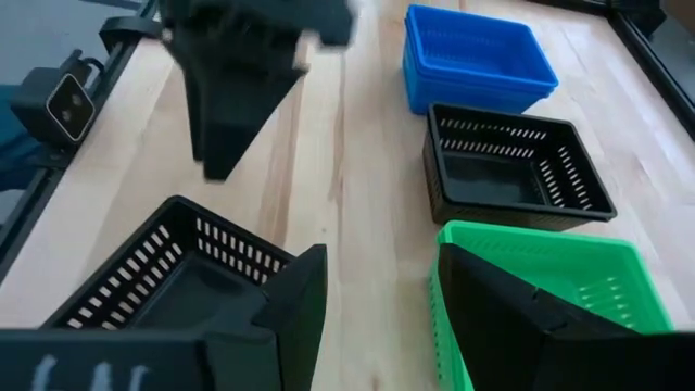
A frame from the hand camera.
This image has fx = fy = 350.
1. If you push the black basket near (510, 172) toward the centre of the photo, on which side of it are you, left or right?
Right.
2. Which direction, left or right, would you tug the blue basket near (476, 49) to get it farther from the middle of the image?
Right.
